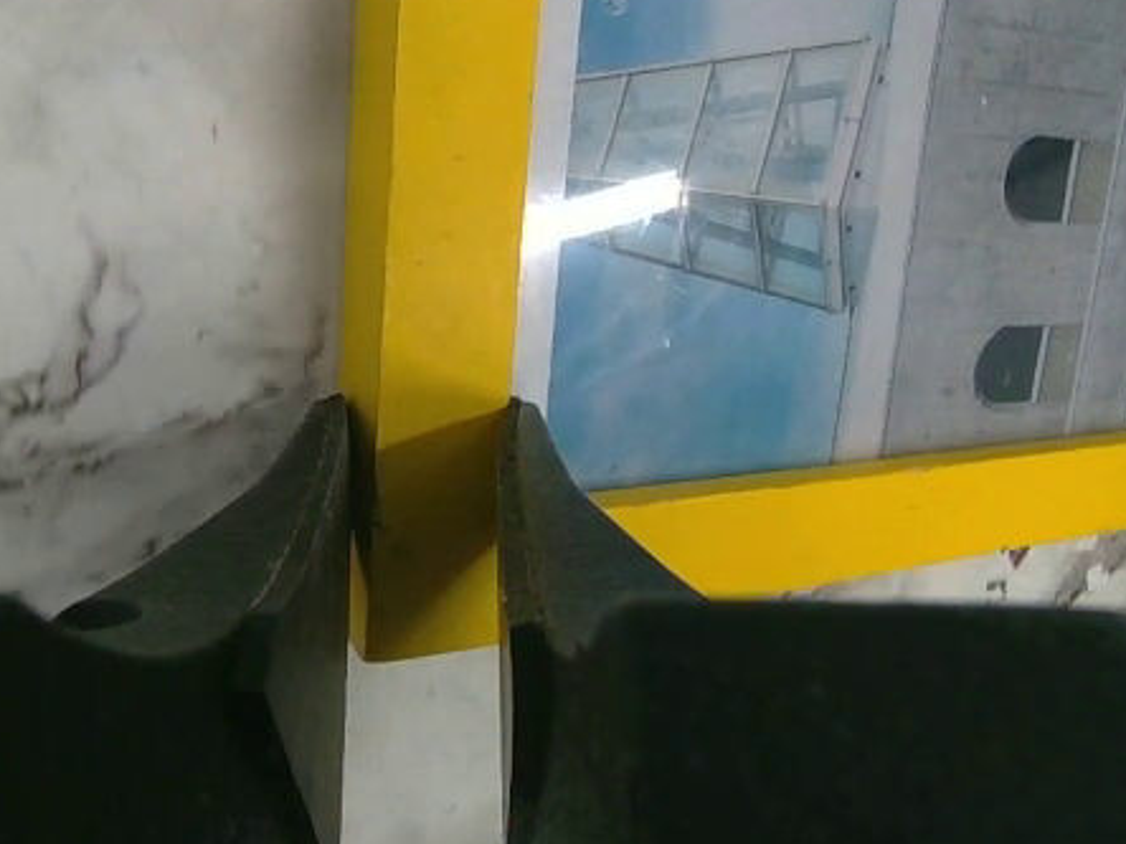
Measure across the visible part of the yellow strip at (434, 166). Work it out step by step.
True size ~ 2.5 cm
Opposite edges: (351, 162), (525, 171)
Apparent size = sqrt((525 - 351)**2 + (171 - 162)**2) = 174 px
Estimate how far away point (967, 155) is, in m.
0.184
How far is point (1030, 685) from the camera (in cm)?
3.3
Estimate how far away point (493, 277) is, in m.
0.139
